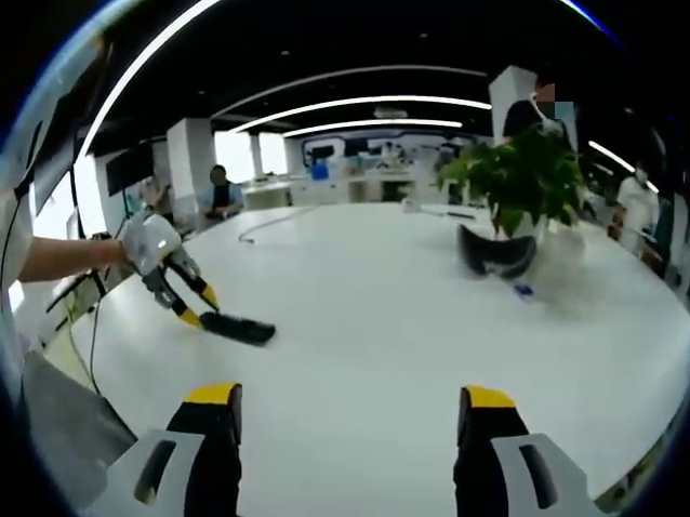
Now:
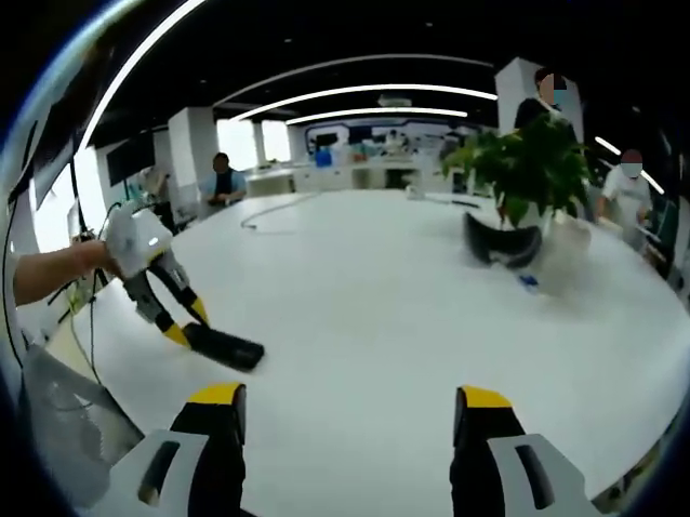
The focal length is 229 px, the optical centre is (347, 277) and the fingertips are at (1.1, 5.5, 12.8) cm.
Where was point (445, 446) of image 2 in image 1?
[447, 445]
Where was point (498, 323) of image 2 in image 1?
[492, 333]
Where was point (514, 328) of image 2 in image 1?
[509, 336]
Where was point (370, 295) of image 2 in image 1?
[365, 307]
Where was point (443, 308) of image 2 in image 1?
[438, 319]
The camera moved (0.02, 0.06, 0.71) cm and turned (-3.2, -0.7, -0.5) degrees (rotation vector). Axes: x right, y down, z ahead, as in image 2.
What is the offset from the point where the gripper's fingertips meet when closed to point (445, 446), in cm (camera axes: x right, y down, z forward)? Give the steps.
In image 1: (447, 445)
Lens distortion: too large to triangulate
Depth by eye ≈ 14.4 cm
Right of the camera ≈ 8.4 cm
Down from the camera ≈ 14.6 cm
Offset = (right, down, depth) − fingertips = (8.4, 14.6, 14.4) − (1.1, 5.5, 12.8) = (7.3, 9.1, 1.6) cm
If I closed now, would that point be between the fingertips? no
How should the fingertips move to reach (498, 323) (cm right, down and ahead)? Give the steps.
In image 1: (492, 333)
Lens distortion: too large to triangulate
Depth by eye ≈ 26.0 cm
Right of the camera ≈ 20.6 cm
Down from the camera ≈ 6.4 cm
Offset = (right, down, depth) − fingertips = (20.6, 6.4, 26.0) − (1.1, 5.5, 12.8) = (19.5, 0.9, 13.2) cm
If I closed now, would that point be between the fingertips? no
